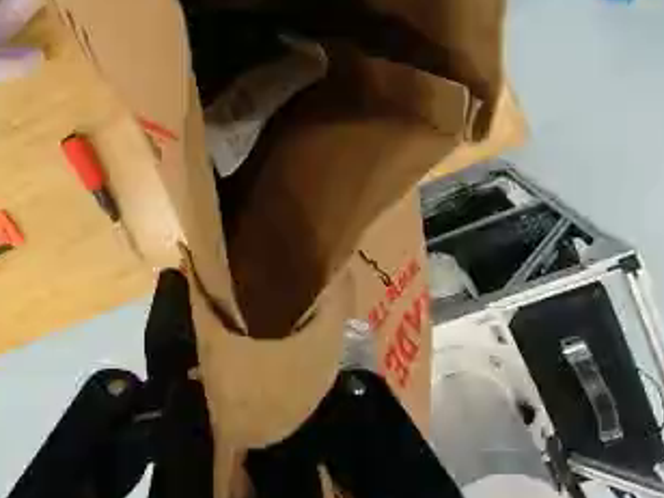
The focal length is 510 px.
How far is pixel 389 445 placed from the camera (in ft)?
0.395

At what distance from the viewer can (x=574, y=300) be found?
0.837 m

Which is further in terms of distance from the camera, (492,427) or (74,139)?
(492,427)

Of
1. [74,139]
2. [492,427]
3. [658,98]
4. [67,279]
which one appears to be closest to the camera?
[74,139]

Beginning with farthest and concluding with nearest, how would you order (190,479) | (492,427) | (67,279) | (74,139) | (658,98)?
(658,98), (492,427), (67,279), (74,139), (190,479)

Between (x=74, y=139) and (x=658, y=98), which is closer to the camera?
(x=74, y=139)

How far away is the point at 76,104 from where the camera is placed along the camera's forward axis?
514 millimetres

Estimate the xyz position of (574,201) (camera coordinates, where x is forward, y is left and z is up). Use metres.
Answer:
(1.324, -0.556, 0.120)

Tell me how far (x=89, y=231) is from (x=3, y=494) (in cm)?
161.7

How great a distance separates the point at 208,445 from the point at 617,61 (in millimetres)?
1346

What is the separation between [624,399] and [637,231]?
63.1 cm

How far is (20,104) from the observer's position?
1.675 ft

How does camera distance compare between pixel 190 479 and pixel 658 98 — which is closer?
pixel 190 479

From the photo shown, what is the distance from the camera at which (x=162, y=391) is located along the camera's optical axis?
127 mm

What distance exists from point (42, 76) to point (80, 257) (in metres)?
0.220

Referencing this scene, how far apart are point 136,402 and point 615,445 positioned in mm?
909

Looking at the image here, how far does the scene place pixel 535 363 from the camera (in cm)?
84.9

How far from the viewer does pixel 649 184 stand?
4.314 feet

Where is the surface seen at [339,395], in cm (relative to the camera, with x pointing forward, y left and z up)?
(13.1, -0.1, -3.4)

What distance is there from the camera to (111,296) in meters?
0.611

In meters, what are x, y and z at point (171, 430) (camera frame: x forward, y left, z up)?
(0.116, 0.036, -0.040)

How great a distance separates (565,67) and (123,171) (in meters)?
1.045

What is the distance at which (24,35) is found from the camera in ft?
1.565
